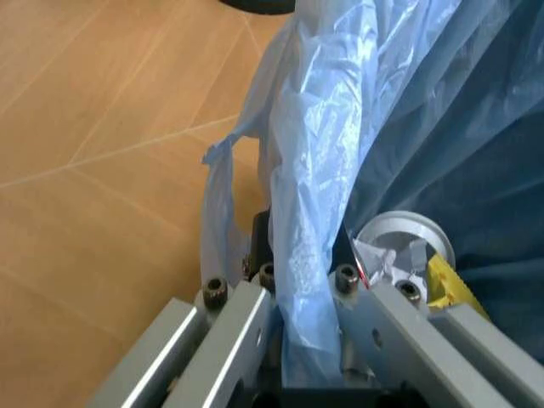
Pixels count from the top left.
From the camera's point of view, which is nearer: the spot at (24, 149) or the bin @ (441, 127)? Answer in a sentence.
From the camera's viewpoint, the closer of the spot at (24, 149) and the bin @ (441, 127) is the bin @ (441, 127).
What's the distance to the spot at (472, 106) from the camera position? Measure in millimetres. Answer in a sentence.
The spot at (472, 106) lies at roughly 185 millimetres from the camera.
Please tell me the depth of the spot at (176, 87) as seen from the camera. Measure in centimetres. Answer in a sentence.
The spot at (176, 87) is at a depth of 56.0 centimetres.
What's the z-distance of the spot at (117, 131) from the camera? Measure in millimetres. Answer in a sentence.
From the viewpoint of this photo, the spot at (117, 131) is 500 millimetres away.
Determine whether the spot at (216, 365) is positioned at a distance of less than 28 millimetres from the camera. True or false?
False
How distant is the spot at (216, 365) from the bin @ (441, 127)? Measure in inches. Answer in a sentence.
A straight line from the bin @ (441, 127) to the spot at (216, 365) would be 8.0 inches long.
